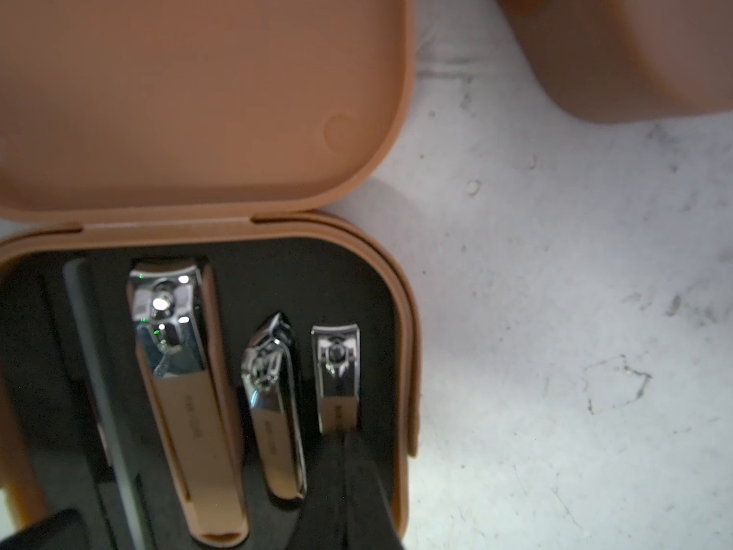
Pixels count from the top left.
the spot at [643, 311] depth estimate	11.2 cm
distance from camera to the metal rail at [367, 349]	metal rail not found
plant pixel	plant not found
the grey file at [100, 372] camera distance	7.6 cm
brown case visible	yes
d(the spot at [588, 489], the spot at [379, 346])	10.8 cm
